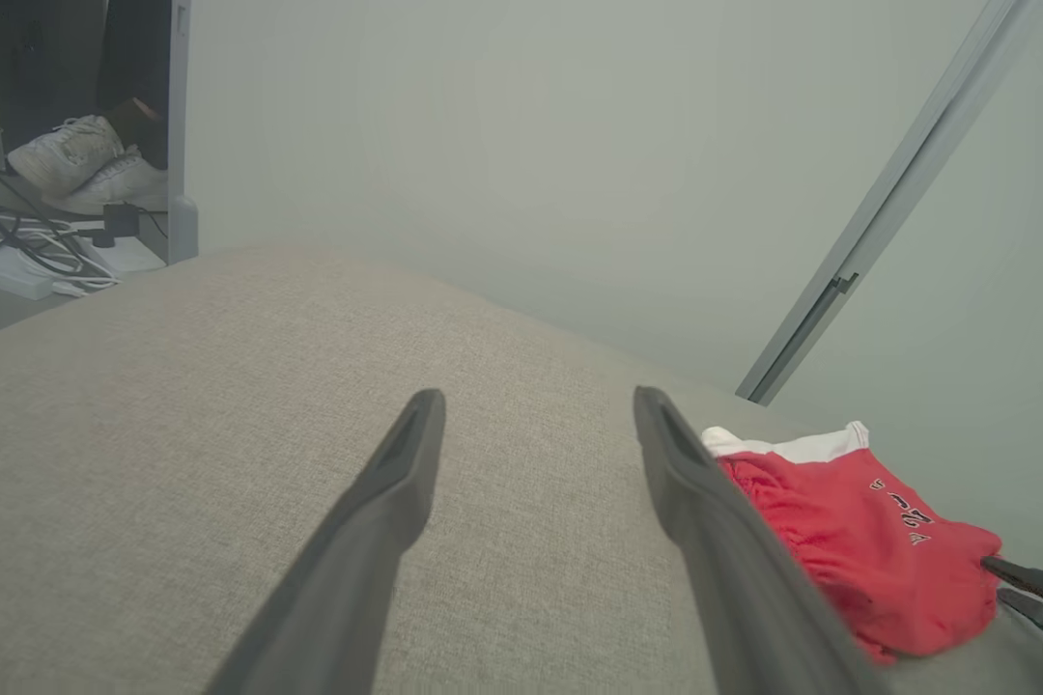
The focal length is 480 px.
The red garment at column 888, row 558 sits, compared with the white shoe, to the right in the photo.
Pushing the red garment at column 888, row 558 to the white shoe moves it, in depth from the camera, farther
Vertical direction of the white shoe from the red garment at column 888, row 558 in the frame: up
